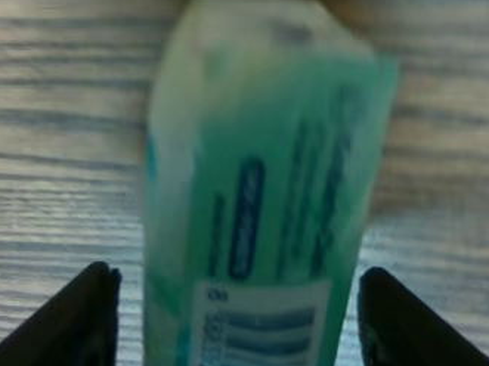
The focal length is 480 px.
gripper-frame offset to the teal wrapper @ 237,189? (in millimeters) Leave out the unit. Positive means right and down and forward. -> -2, -33, -14
